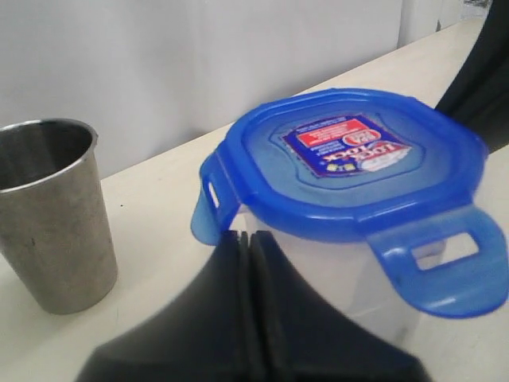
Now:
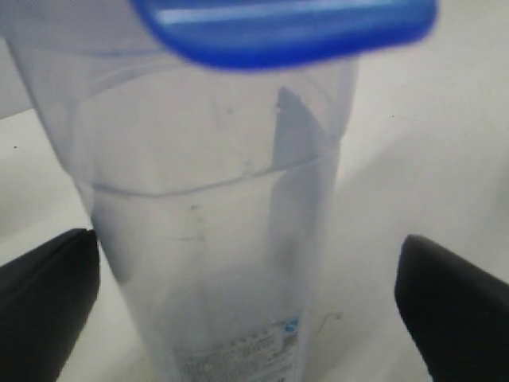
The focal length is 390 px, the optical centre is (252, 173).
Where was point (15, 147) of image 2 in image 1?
[121, 206]
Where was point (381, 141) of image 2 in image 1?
hidden
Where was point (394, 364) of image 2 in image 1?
out of view
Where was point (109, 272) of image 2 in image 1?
hidden
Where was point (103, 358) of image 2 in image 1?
out of view
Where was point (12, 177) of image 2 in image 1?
[124, 233]
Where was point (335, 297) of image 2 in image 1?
[397, 343]
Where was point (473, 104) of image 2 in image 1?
[501, 169]
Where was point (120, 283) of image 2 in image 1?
hidden
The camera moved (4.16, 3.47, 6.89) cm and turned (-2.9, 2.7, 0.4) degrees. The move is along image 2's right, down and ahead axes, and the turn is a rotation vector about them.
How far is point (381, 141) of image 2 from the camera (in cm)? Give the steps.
Match in image 1: hidden, so can't triangulate
Estimated depth ≈ 31.6 cm
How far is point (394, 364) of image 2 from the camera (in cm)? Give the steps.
Match in image 1: out of view, so can't triangulate
Estimated depth ≈ 17.5 cm
